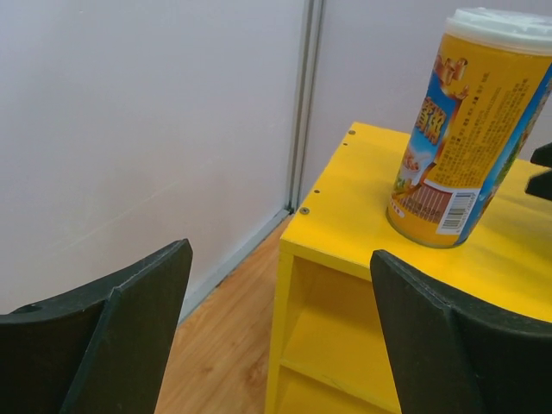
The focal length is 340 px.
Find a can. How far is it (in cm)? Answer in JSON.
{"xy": [489, 86], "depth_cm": 17.6}
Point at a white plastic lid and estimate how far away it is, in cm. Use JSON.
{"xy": [512, 30], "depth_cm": 16.2}
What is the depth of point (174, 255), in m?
0.127
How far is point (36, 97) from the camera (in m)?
0.290
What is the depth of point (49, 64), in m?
0.289
